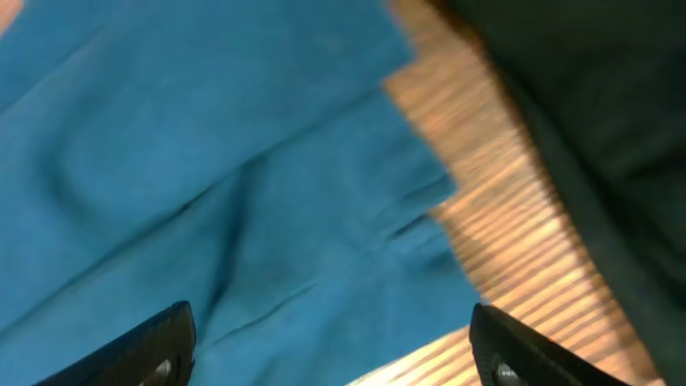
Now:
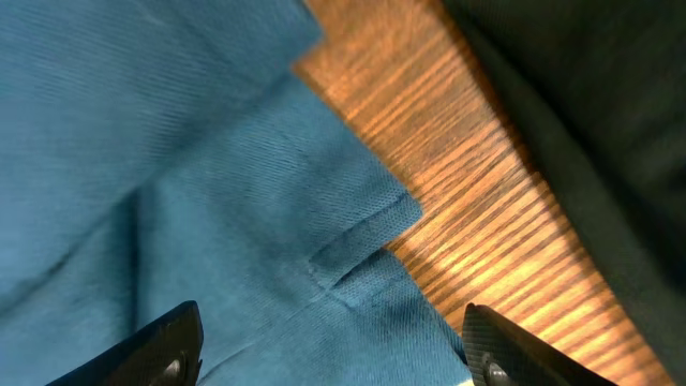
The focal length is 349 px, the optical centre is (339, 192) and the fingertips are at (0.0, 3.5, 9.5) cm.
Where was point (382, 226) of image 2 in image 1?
[428, 197]
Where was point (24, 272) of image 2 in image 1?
[157, 209]
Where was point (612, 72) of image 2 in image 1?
[592, 102]
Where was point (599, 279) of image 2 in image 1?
[585, 253]
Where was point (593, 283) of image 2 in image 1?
[579, 256]
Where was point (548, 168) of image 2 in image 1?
[550, 165]
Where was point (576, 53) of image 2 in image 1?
[569, 88]
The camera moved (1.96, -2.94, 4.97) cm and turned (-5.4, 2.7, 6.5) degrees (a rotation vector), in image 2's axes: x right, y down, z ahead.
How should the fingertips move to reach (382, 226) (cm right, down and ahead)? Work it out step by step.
Same point in image 1: (428, 197)
Lens distortion: small
Without the rotation = (428, 197) rotated by (5.4, -2.7, -6.5) degrees = (409, 155)
Disparity in y = 155 - 226 = -71 px
Pixels from centre = 155 - 192 = -37 px
Depth = (focal length × move down - pixels from centre × move ahead) / disparity = (349 × (-2.94) - (-37) × 4.97) / (-71) = (-1026.06 - (-183.89)) / (-71) = -842.17 / (-71) = 11.9 cm
Right of the camera = (x - centre x) × depth / focal length = (382 - 339) × 11.9 / 349 = 1.5 cm
Down from the camera = (y - centre y) × depth / focal length = (226 - 192) × 11.9 / 349 = 1.2 cm
From the fingertips = (right, down, depth) - fingertips = (1.5, 1.2, 11.9) - (0.0, 3.5, 9.5) = (1.5, -2.3, 2.4) cm
Would closing now pinch that exact spot? no
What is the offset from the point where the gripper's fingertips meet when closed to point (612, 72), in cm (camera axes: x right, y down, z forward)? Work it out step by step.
Same point in image 1: (592, 102)
Lens distortion: small
Without the rotation = (592, 102) rotated by (5.4, -2.7, -6.5) degrees = (562, 42)
Disparity in x = 562 - 612 = -50 px
Pixels from centre = 562 - 339 = 223 px
Depth = (focal length × move right - pixels from centre × move ahead) / disparity = (349 × 1.96 - 223 × 4.97) / (-50) = (684.04 - 1108.31) / (-50) = -424.27 / (-50) = 8.5 cm
Right of the camera ≈ 6.8 cm
Down from the camera ≈ -3.0 cm
From the fingertips = (right, down, depth) - fingertips = (6.8, -3.0, 8.5) - (0.0, 3.5, 9.5) = (6.8, -6.5, -1.0) cm
Would closing now pinch that exact spot? no
